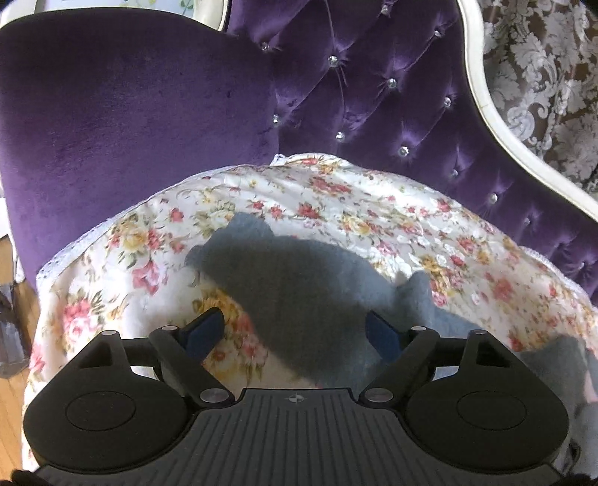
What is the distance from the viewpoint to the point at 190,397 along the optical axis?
0.060 metres

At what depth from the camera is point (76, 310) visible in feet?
0.420

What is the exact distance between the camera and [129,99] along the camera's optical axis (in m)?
0.177

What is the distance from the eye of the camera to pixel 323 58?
324 mm

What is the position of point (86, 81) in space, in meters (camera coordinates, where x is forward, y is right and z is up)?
(0.139, -0.162, 0.131)

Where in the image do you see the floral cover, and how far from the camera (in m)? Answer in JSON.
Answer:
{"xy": [336, 201], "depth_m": 0.296}

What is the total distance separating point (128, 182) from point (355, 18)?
36.6 centimetres

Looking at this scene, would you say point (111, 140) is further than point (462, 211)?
No

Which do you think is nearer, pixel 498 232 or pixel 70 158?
pixel 70 158

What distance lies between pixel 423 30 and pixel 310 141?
0.270 meters

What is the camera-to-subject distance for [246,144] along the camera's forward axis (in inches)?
12.75

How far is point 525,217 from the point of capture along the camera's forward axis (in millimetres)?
387

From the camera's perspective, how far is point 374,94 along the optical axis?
1.191ft

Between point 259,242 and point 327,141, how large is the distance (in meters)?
0.272

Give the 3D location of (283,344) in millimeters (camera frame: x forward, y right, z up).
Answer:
(150, -6, -53)

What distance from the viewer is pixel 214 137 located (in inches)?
10.75

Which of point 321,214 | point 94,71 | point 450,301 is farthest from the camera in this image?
point 321,214

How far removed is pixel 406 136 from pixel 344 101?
11.5 cm
